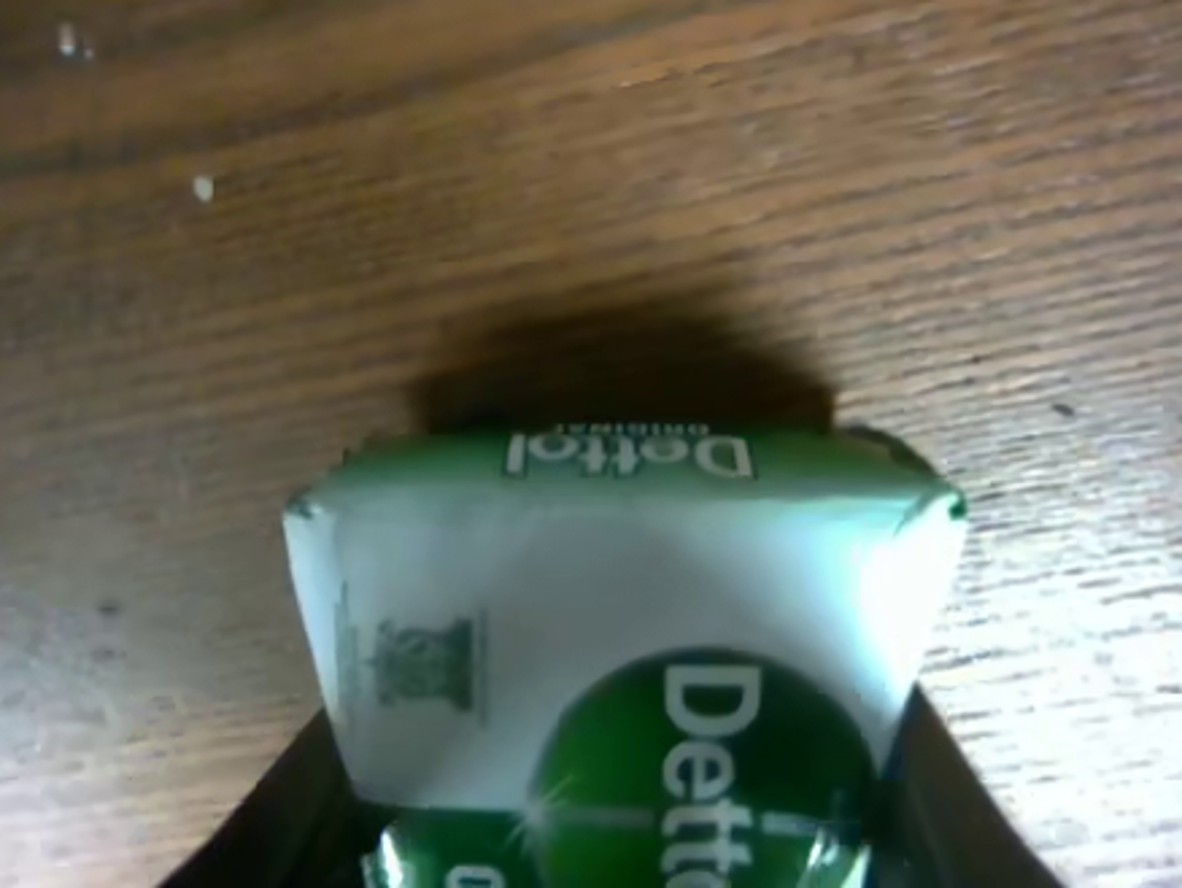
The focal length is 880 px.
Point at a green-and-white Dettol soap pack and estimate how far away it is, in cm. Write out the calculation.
Pixel: (613, 622)
Endpoints: (314, 654), (921, 654)
Apparent span = 921 - 314 = 607 px
Physical span ≈ 4.9 cm
Depth = focal length × physical span / apparent span = 880 × 4.9 / 607 = 7.1 cm
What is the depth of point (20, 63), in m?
0.088
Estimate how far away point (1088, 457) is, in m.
0.094
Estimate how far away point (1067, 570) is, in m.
0.097
